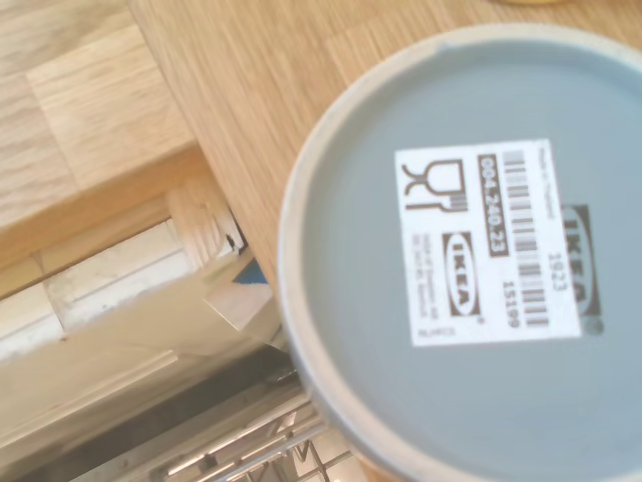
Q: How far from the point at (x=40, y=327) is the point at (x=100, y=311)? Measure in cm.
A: ~2.0 cm
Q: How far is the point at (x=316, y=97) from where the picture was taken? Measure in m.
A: ~0.195 m
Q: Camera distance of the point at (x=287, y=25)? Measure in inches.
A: ~7.8 in
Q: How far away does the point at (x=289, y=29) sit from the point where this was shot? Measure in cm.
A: ~19.9 cm
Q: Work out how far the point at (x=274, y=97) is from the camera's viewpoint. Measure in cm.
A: ~19.4 cm
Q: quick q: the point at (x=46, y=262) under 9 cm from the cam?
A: no
